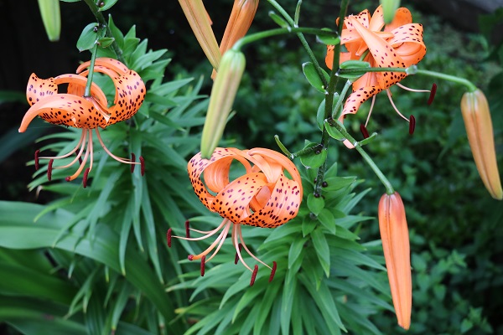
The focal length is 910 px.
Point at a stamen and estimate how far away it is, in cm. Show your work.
Pixel: (394, 105)
Opposite edges: (386, 90), (407, 121)
Size in the image = sqrt((407 - 386)^2 + (121 - 90)^2) = 37 px
True size: about 2.9 cm
Distance = focal length * true size / size in the image = 910 * 2.9 / 37 = 71.3 cm
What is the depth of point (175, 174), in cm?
93.3
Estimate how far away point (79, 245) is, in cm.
88.1
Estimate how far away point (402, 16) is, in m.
0.669
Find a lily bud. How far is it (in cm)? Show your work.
Pixel: (396, 255)
Opposite edges: (390, 195), (405, 327)
Size in the image = sqrt((405 - 390)^2 + (327 - 195)^2) = 133 px
True size: about 8.6 cm
Distance = focal length * true size / size in the image = 910 * 8.6 / 133 = 58.8 cm
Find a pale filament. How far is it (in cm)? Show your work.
Pixel: (204, 232)
Opposite edges: (172, 236), (228, 222)
Size in the image = sqrt((228 - 172)^2 + (236 - 222)^2) = 58 px
True size: about 4.3 cm
Distance = focal length * true size / size in the image = 910 * 4.3 / 58 = 67.5 cm
